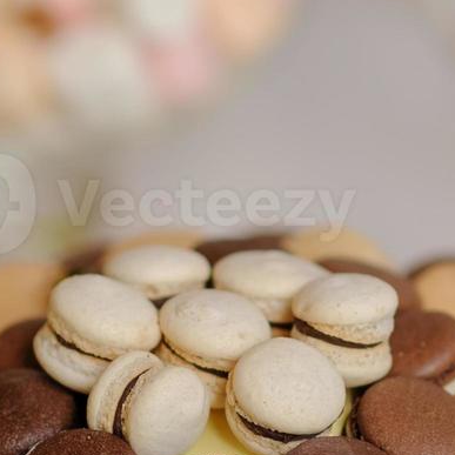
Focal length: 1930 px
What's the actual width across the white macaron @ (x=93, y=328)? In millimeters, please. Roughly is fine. 38 mm
